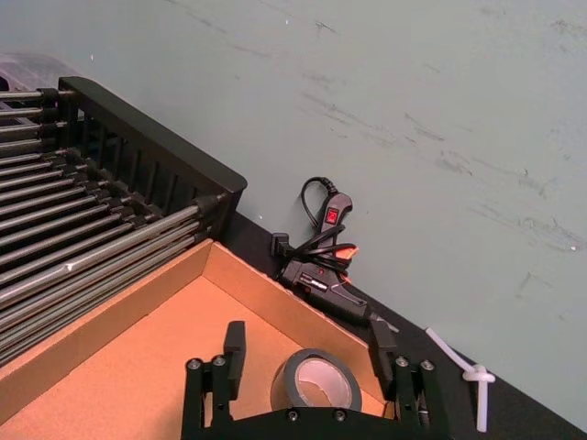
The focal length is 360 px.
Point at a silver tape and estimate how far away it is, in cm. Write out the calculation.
Location: (315, 380)
Endpoints: (281, 376), (355, 380)
Size in pixels = sqrt((355 - 281)^2 + (380 - 376)^2) = 74 px
Actual size: about 5.4 cm
Distance = focal length * actual size / size in pixels = 360 * 5.4 / 74 = 26.3 cm
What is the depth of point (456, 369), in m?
0.345
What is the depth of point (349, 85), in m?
0.325
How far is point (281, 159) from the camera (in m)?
0.382
